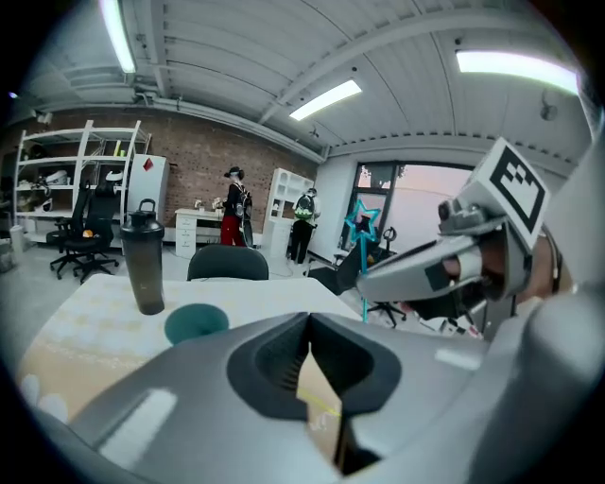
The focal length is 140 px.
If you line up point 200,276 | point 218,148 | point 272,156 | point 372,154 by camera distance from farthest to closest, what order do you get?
point 272,156
point 372,154
point 218,148
point 200,276

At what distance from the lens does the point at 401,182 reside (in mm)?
2464

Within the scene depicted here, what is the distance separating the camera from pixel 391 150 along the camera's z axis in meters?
2.223

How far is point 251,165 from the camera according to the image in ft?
8.939

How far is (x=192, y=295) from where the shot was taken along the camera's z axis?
0.301 metres

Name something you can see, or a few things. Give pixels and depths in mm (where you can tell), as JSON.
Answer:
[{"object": "cup", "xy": [197, 323], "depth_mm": 152}, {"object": "bottle", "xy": [144, 260]}, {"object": "blue star", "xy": [363, 223]}]

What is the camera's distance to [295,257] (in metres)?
2.901

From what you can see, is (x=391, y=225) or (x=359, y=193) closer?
(x=391, y=225)

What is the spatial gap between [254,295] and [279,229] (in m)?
2.540

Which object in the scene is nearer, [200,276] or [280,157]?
[200,276]

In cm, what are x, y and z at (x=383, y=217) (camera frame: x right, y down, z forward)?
(156.1, -49.8, 268.8)

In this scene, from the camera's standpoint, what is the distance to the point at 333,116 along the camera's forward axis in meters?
2.063

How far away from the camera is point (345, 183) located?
3.139 metres

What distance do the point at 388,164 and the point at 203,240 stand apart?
4135 millimetres

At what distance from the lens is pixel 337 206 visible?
10.836 feet

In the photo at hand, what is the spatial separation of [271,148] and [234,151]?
837 mm

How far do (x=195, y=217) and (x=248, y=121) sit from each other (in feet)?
6.420

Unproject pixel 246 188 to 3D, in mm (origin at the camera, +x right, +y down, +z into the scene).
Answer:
(-1288, -1148, 2807)
